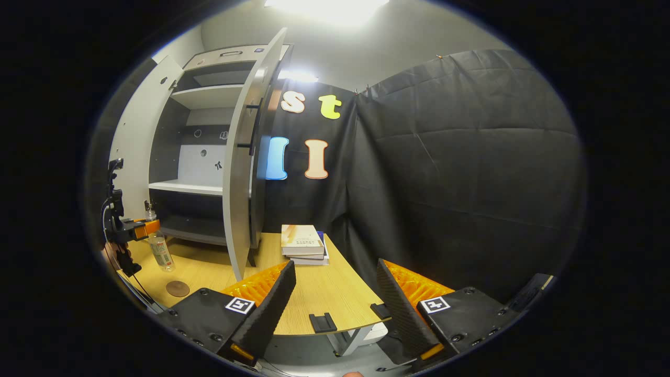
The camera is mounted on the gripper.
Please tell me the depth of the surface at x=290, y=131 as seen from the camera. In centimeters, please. 101.5 cm
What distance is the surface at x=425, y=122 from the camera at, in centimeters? 68.0 cm
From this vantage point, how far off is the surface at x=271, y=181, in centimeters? 99.6 cm
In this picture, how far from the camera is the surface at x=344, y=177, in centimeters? 124.9 cm
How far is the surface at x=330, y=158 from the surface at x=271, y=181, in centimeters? 45.2 cm
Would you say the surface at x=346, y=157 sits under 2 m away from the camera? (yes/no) yes
